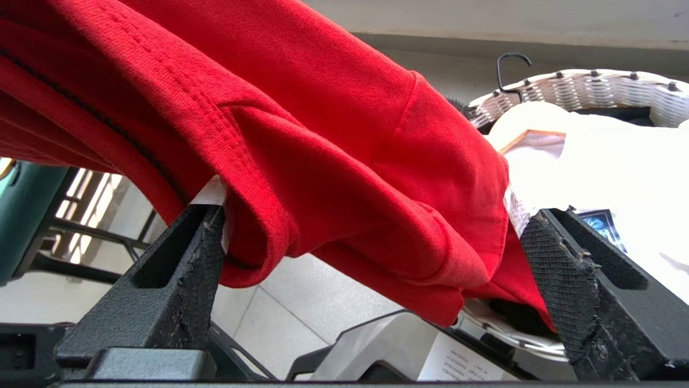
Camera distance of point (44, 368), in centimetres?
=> 39.0 cm
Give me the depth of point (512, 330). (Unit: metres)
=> 0.450 m
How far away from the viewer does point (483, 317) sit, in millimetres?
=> 464 mm
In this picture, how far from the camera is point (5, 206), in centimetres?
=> 79.0 cm
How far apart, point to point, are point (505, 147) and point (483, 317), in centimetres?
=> 23.6 cm
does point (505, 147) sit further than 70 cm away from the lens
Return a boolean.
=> false
